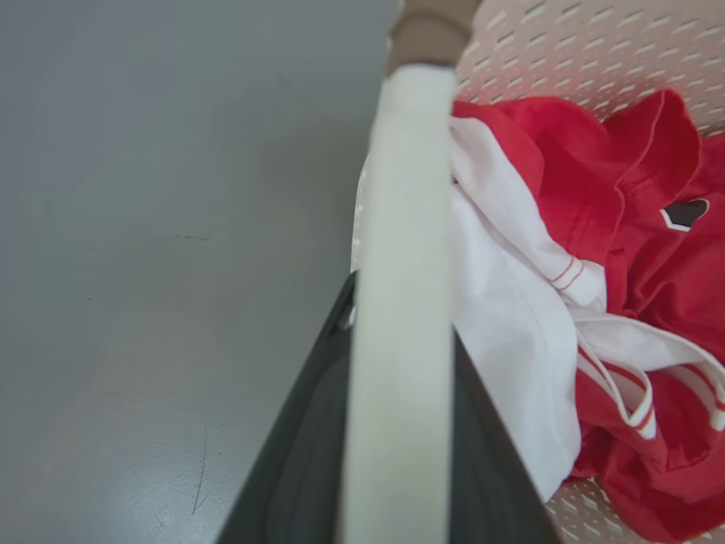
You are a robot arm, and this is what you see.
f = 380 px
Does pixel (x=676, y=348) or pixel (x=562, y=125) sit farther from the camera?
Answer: Pixel (x=562, y=125).
